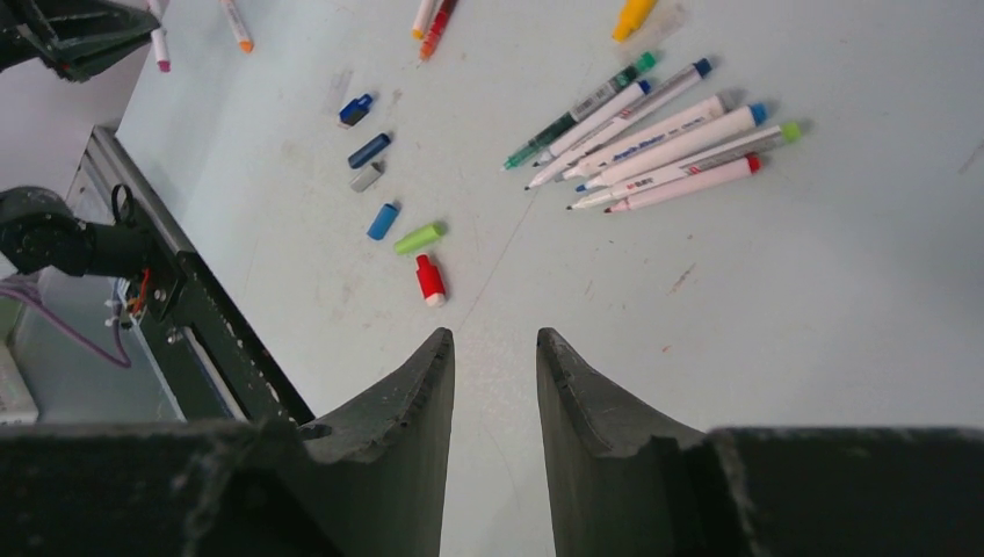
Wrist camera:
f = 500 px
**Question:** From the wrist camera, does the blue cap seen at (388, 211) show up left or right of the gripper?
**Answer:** Left

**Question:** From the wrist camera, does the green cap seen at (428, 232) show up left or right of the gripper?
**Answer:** Left

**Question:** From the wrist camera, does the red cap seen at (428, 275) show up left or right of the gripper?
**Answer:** Left

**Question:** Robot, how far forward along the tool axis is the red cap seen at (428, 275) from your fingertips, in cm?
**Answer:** Approximately 15.5 cm

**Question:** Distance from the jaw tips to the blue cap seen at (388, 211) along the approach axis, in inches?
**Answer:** Approximately 8.5 in

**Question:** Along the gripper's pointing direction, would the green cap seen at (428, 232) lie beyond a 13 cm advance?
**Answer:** Yes

